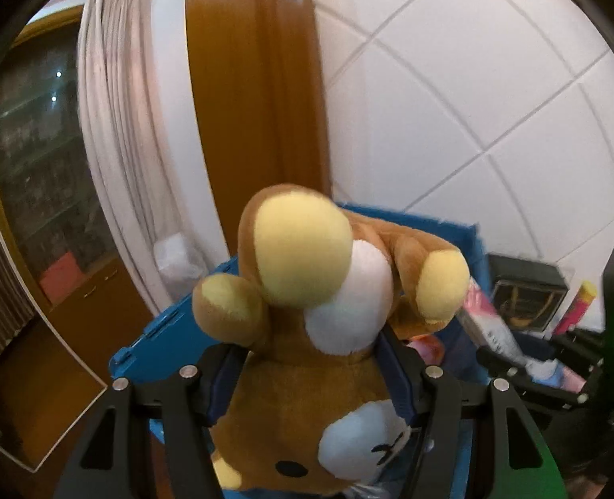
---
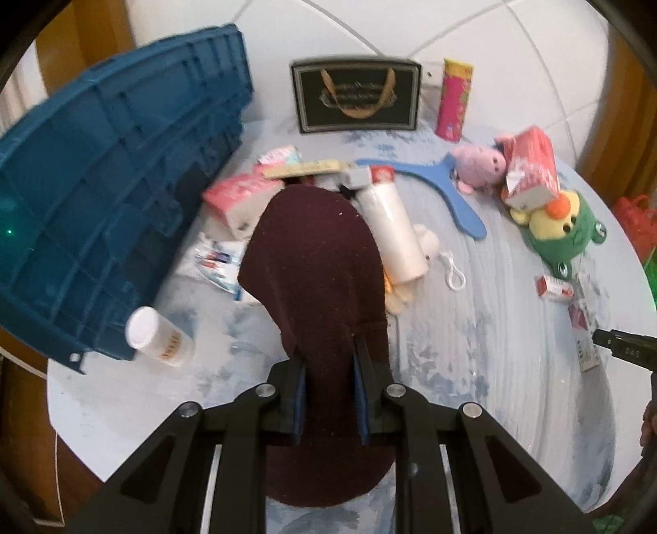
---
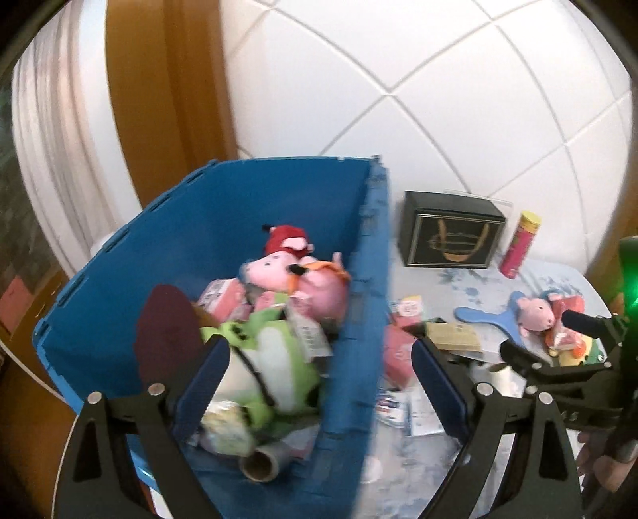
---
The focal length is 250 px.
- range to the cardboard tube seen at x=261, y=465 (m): 0.224
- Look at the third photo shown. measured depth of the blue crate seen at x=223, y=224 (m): 0.574
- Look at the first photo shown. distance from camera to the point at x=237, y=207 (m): 0.796
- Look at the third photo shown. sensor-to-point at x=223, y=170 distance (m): 0.536
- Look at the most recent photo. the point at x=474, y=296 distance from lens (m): 0.548
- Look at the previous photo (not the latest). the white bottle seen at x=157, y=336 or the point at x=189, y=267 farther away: point at x=189, y=267
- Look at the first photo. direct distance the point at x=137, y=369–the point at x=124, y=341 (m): 1.277
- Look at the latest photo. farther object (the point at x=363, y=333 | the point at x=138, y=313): point at x=138, y=313
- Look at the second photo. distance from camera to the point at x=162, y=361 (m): 0.218
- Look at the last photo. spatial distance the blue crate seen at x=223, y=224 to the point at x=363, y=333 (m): 0.512
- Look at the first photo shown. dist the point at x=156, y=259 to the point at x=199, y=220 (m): 0.315
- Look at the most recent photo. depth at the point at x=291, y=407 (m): 0.271
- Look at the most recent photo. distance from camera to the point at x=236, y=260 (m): 0.643
